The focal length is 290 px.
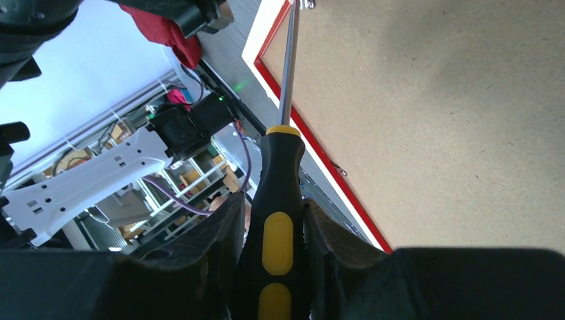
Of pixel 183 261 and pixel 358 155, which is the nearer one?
pixel 183 261

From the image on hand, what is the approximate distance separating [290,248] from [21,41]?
0.11m

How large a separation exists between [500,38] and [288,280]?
0.12 metres

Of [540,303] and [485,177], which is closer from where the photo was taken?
[540,303]

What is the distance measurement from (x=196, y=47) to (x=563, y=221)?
1.496ft

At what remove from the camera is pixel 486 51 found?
0.11m

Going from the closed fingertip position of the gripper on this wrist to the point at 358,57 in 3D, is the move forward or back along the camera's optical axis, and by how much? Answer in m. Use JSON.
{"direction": "forward", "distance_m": 0.023}

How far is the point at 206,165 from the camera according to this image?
12.864ft

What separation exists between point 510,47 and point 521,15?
1.1 centimetres

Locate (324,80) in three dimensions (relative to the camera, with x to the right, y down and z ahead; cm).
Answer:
(3.4, -6.3, 21.7)

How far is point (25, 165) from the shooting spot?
0.68 metres

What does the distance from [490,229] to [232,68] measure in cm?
34.5

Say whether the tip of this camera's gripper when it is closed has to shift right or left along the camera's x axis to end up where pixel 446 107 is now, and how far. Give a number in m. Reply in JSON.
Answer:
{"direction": "right", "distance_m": 0.086}

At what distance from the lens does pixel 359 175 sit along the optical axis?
26.8 centimetres

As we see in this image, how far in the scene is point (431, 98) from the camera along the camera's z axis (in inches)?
5.78

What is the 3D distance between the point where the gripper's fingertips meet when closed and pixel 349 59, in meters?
0.10

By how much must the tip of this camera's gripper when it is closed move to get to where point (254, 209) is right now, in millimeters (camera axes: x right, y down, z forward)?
(-7, 1, -30)

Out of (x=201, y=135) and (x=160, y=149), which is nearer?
(x=160, y=149)

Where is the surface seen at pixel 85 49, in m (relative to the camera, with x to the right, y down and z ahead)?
(-0.396, -0.233, 0.584)

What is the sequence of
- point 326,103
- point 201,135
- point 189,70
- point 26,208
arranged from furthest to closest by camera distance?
point 189,70 → point 201,135 → point 26,208 → point 326,103

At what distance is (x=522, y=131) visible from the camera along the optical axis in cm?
11.9

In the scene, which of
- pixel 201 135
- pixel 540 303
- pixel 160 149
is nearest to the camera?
pixel 540 303

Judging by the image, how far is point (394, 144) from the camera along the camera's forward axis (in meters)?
0.20

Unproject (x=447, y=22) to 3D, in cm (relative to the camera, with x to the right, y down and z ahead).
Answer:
(6.9, -5.8, 11.6)

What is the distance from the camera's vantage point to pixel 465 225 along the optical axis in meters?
0.19

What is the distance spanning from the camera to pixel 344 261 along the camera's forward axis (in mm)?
67

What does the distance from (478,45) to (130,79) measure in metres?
0.78
